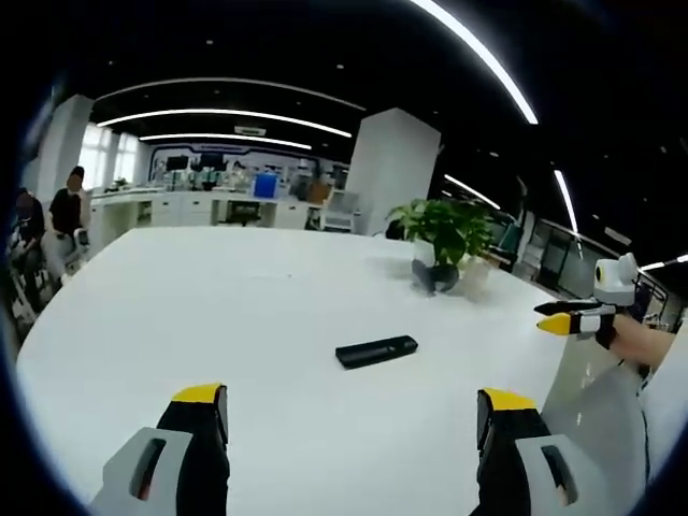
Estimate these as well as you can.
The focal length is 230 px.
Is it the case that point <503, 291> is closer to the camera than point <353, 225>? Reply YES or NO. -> YES.
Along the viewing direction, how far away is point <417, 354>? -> 37.8 centimetres.
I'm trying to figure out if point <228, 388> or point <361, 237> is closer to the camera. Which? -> Point <228, 388>.
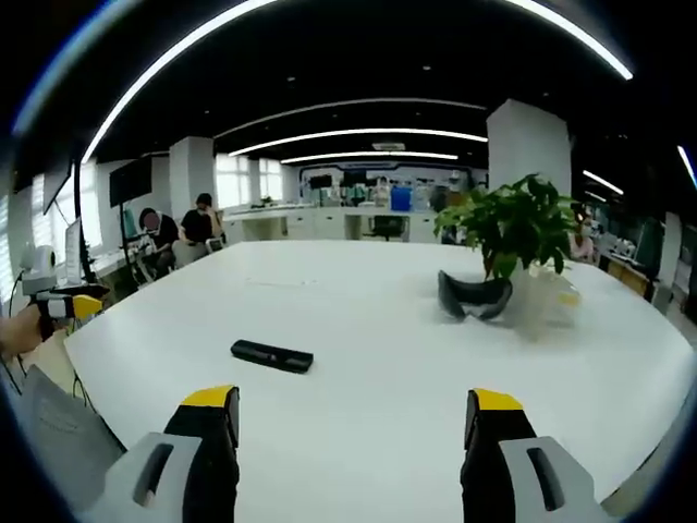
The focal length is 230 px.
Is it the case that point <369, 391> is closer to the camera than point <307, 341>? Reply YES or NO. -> YES.
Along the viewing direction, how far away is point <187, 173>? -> 209.2 centimetres.
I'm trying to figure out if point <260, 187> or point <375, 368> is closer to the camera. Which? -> Point <375, 368>.
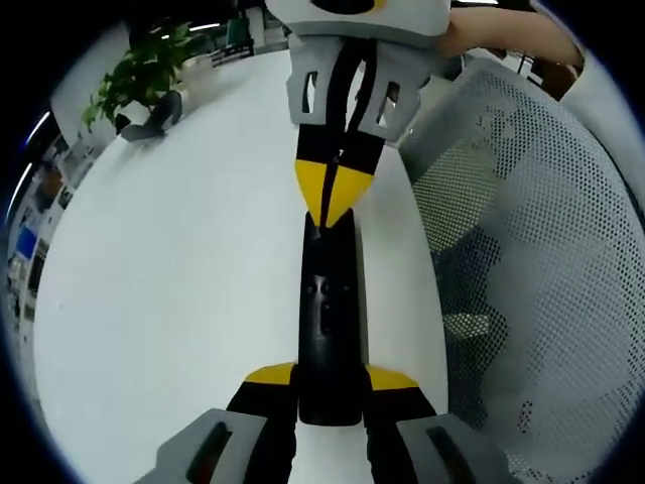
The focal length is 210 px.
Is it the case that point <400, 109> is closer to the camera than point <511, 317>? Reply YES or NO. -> YES.
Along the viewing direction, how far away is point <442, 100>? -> 16.3 centimetres.
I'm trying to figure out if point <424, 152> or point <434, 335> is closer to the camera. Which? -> Point <434, 335>.
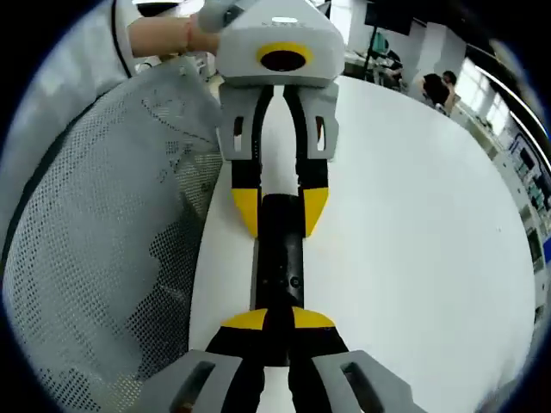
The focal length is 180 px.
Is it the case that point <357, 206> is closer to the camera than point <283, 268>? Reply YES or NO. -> NO.
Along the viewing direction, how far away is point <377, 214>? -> 18.7 centimetres.
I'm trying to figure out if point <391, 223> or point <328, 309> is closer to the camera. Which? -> Point <328, 309>.
